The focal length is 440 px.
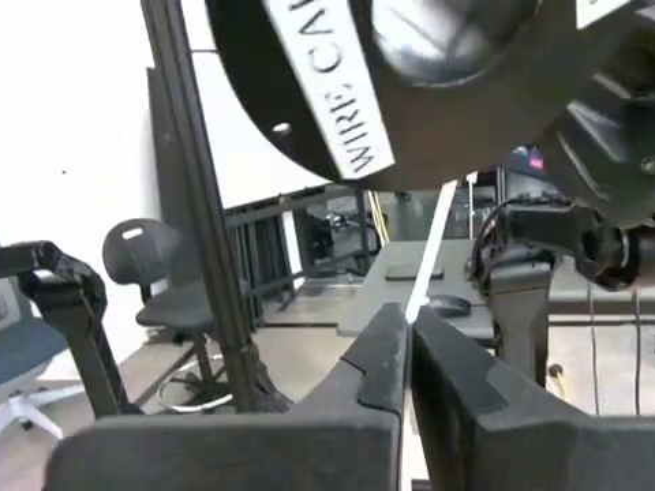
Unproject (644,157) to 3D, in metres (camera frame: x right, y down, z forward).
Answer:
(0.084, -0.023, 0.108)

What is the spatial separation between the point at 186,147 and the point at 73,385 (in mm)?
2540

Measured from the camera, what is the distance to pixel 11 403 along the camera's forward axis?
2.267 metres

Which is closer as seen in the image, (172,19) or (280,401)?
(172,19)

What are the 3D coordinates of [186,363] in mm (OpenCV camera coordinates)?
(-813, 687, 2630)

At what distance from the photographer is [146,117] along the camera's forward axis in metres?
2.912

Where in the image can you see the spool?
(446, 205)

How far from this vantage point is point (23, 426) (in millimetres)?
2384

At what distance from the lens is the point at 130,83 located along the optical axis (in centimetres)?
284.7

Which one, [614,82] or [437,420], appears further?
[614,82]

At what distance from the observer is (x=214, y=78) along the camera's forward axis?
102.65 inches

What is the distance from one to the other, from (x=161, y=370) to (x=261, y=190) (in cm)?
125.9

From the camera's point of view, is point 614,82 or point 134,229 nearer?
point 614,82

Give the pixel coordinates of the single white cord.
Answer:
(427,261)

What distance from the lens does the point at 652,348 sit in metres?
2.187

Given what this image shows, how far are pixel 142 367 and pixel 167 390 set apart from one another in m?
0.494

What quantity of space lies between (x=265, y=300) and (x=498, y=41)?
325.1 cm

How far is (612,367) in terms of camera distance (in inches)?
83.23

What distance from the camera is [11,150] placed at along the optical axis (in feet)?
8.033
